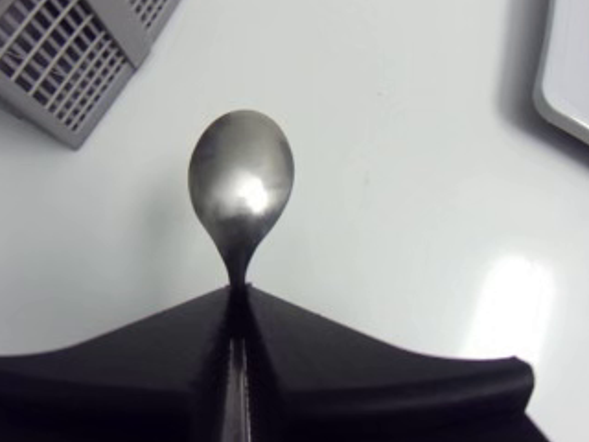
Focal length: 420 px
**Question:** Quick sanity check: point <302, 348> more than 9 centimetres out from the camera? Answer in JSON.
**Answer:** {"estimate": false}

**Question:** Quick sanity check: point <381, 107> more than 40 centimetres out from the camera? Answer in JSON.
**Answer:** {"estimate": false}

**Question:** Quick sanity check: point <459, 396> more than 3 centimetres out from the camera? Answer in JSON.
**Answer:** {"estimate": true}

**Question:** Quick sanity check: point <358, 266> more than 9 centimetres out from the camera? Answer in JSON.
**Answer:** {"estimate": true}

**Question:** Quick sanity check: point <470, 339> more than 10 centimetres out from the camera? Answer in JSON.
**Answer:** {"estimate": true}

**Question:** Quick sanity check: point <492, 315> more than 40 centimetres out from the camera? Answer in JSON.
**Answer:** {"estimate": false}

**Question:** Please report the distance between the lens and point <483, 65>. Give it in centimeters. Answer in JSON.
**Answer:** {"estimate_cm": 22.0}

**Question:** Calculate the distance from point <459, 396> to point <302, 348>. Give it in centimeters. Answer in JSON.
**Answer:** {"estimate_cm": 2.7}

